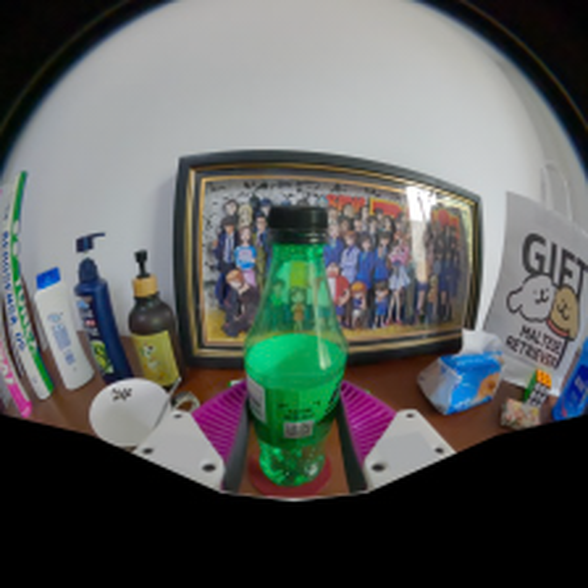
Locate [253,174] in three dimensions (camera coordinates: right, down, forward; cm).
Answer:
(-6.5, -18.7, 32.4)

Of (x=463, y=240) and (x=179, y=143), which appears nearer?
(x=179, y=143)

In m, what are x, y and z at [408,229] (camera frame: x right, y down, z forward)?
(0.206, -0.115, 0.369)

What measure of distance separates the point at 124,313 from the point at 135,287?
233 millimetres

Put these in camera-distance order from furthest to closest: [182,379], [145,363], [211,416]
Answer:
[182,379] > [145,363] > [211,416]

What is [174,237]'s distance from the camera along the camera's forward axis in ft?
1.028

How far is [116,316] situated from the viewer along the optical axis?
1.328 feet

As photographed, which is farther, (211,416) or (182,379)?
(182,379)

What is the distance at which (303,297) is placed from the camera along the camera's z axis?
101mm

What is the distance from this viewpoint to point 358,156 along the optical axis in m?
0.375

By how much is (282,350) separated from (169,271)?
388 mm

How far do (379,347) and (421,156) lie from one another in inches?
16.67

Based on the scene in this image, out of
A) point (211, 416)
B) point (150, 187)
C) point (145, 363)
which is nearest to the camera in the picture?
point (211, 416)

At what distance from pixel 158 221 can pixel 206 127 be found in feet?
0.669

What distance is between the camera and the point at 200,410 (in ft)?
0.335

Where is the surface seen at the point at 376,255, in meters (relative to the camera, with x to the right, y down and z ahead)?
(0.139, -0.063, 0.369)

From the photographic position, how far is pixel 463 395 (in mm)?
240

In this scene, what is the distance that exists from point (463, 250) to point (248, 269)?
44.4 centimetres

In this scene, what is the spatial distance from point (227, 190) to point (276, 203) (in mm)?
84

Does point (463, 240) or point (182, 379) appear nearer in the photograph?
point (182, 379)

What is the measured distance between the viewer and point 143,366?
0.268 meters

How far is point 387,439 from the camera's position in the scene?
7.8 centimetres

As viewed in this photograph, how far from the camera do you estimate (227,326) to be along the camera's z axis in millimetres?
361
